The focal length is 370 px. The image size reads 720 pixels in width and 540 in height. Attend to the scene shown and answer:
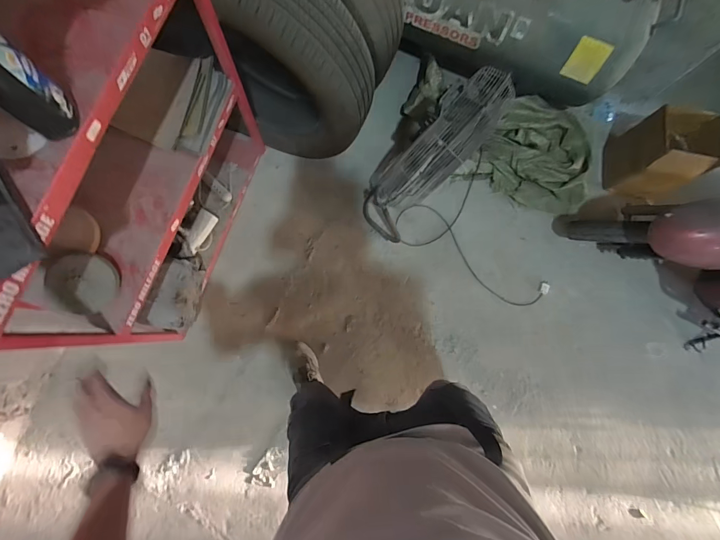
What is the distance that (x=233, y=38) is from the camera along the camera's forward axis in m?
1.192

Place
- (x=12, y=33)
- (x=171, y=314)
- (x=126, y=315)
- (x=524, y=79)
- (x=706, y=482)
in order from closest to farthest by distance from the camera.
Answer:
(x=12, y=33), (x=126, y=315), (x=171, y=314), (x=524, y=79), (x=706, y=482)

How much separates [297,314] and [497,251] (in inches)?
31.70

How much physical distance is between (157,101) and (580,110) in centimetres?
148.1

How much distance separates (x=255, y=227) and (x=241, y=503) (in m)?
0.932

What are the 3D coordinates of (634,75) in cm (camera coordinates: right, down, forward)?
(98.5, -69.8, 133.9)

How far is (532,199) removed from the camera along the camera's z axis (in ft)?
4.708

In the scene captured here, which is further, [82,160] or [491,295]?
[491,295]

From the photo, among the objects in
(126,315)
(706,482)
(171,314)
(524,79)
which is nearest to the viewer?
(126,315)

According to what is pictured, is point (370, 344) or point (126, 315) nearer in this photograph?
point (126, 315)

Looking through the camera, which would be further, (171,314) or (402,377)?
(402,377)

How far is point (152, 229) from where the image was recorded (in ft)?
3.129

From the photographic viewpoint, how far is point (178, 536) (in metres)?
1.183

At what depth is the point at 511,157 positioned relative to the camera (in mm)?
1397

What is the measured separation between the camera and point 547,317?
4.579ft

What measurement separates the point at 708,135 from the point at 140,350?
1934mm

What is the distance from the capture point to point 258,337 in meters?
1.323

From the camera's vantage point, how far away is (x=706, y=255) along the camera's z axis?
101.4cm

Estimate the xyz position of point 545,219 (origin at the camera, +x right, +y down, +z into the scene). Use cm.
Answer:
(71.0, -19.5, 142.6)

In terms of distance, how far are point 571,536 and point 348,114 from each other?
5.298ft

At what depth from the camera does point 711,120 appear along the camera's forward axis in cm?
111.4

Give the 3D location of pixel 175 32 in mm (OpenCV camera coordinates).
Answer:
(-466, -600, 941)

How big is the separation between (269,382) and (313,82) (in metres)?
0.954
